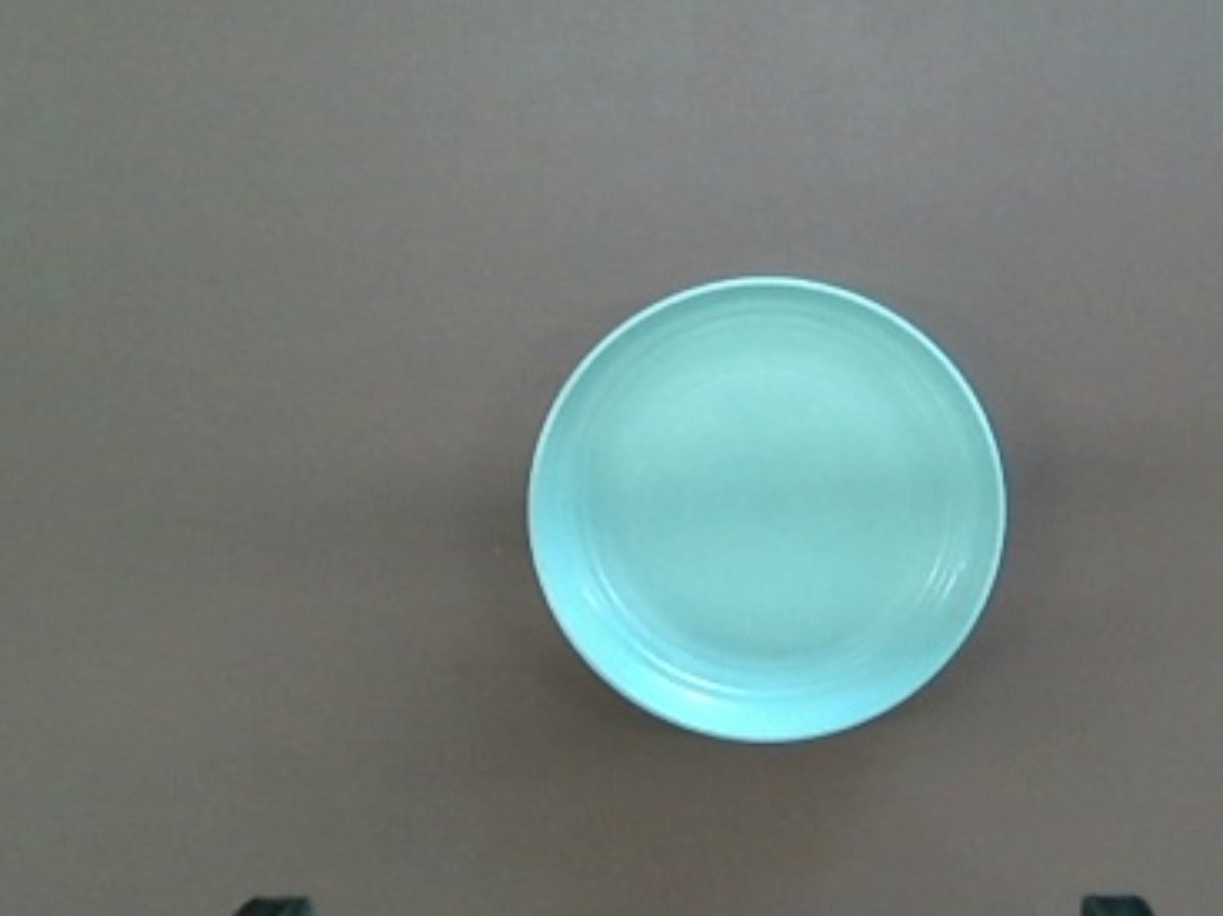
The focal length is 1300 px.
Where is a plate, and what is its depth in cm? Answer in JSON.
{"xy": [768, 471], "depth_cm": 55.2}
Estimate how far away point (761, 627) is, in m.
0.56
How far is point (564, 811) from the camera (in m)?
0.58
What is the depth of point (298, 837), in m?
0.58
